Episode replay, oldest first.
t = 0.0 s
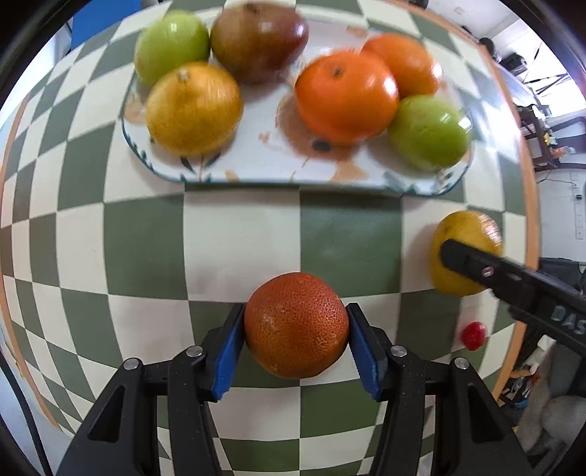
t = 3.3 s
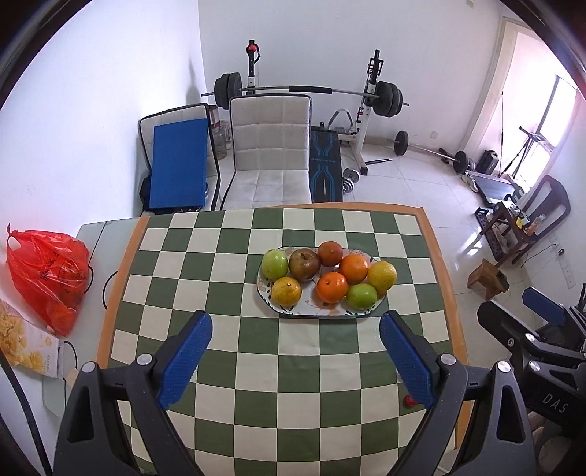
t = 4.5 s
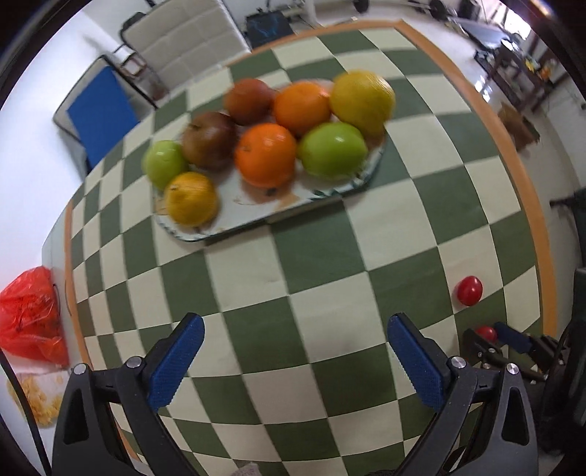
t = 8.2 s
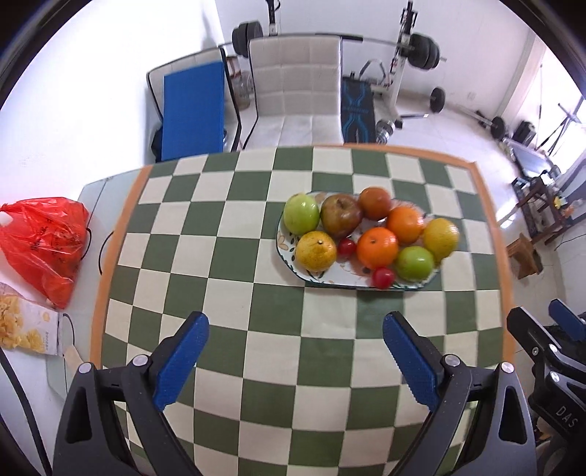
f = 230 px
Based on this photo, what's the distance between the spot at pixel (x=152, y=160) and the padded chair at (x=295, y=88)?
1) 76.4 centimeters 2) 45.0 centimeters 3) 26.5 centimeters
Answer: 1)
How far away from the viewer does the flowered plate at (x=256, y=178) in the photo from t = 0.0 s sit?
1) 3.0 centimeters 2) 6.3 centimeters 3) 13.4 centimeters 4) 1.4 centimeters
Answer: 3)
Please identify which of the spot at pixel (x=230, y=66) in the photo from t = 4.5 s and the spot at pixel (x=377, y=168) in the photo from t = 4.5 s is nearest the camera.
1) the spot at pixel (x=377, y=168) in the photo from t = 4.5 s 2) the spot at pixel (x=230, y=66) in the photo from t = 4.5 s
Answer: 1)
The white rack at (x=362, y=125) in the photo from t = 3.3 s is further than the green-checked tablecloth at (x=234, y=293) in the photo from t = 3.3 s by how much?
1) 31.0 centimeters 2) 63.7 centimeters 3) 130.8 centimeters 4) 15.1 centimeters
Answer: 3)
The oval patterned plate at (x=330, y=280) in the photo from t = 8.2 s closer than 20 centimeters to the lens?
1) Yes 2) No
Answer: 2)
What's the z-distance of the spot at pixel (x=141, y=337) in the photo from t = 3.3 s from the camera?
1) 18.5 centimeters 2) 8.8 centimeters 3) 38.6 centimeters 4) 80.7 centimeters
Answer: 3)
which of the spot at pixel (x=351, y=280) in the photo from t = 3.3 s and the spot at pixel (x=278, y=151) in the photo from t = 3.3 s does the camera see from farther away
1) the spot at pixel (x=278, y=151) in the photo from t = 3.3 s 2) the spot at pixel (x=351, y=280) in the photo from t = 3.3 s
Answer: 1)
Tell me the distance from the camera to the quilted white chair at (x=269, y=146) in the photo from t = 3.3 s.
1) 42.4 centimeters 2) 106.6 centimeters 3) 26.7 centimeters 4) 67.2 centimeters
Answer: 2)
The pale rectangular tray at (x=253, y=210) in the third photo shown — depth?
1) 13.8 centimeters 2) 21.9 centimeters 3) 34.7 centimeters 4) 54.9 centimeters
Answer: 2)
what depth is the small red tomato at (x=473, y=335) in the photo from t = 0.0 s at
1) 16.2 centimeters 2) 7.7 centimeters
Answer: 1)
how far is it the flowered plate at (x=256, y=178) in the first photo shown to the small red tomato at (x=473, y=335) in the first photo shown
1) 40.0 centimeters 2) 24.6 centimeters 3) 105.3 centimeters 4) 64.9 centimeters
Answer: 2)
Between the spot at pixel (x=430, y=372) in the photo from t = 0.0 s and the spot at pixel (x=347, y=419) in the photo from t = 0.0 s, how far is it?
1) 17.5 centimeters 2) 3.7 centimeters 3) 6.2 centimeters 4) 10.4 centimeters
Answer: 1)
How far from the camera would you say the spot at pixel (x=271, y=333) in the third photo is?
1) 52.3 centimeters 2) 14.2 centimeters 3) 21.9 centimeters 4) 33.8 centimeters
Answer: 3)
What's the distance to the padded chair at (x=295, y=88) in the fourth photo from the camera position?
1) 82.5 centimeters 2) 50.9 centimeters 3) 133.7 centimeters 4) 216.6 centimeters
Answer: 1)
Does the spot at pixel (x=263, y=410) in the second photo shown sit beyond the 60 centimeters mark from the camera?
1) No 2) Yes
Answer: 1)
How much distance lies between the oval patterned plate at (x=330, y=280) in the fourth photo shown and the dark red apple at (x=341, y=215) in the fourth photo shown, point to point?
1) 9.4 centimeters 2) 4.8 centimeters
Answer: 1)
